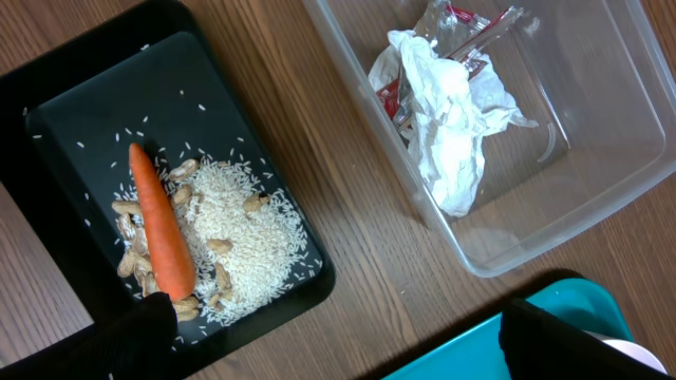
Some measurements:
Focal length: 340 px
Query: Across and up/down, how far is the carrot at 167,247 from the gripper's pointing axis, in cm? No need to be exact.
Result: The sideways and vertical offset from the gripper's axis to the carrot at 167,247 is 14 cm to the left and 9 cm down.
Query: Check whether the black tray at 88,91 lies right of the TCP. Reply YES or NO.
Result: NO
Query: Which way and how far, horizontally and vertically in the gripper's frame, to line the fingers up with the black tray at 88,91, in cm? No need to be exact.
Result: Go 22 cm to the left and 2 cm up.
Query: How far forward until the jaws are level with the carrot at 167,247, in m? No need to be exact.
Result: Around 0.16 m forward.
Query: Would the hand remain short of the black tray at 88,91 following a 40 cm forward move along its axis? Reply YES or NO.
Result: NO
